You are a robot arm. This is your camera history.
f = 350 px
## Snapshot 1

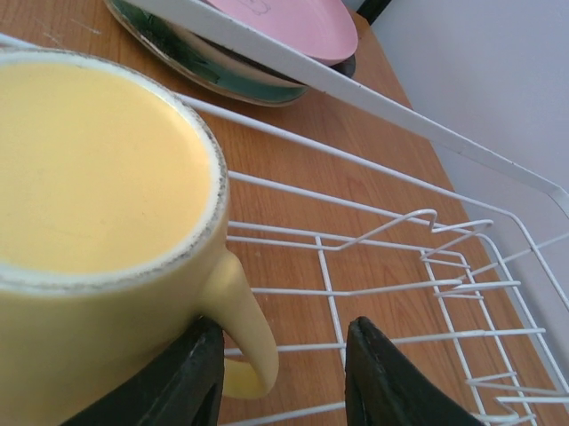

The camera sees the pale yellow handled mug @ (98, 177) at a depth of 66 millimetres.
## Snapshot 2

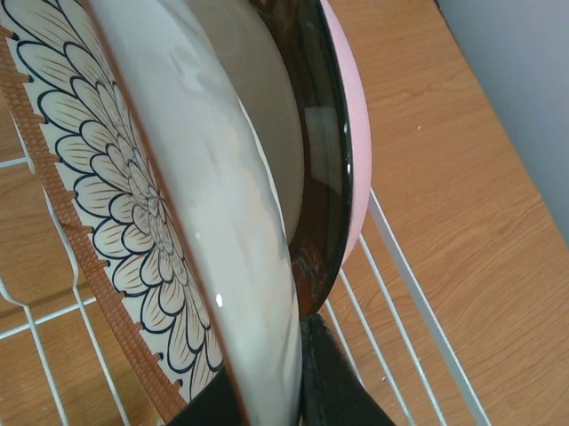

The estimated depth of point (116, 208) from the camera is 193 millimetres.
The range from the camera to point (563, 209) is 482 millimetres.
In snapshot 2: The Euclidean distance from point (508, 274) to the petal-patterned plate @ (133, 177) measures 399 millimetres.
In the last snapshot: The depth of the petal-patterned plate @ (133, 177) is 189 millimetres.
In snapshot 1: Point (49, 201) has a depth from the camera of 62 millimetres.
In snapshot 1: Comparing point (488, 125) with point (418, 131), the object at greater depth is point (488, 125).
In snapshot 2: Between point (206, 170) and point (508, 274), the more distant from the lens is point (508, 274).
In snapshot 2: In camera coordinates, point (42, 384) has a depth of 230 millimetres.
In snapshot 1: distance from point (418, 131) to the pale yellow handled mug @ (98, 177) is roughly 160 millimetres
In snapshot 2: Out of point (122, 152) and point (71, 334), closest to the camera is point (122, 152).
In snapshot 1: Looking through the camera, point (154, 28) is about 230 millimetres away.
